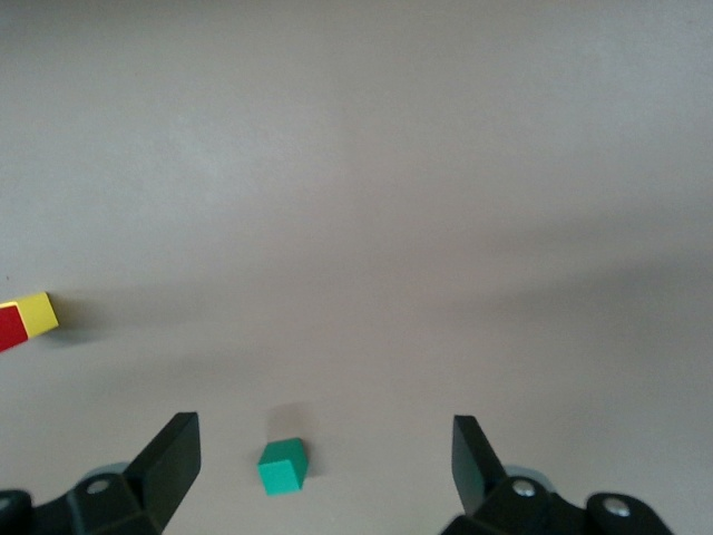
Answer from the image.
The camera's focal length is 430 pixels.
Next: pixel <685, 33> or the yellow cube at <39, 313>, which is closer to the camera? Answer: Pixel <685, 33>, I think.
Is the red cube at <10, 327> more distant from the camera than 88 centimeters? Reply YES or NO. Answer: NO.
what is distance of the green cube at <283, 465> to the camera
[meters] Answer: 0.558 meters, roughly.
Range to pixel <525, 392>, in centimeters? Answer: It's 55.8 centimeters away.
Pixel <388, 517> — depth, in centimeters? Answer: Roughly 61.5 centimeters from the viewpoint.
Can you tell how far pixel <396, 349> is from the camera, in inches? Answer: Maybe 22.0 inches.
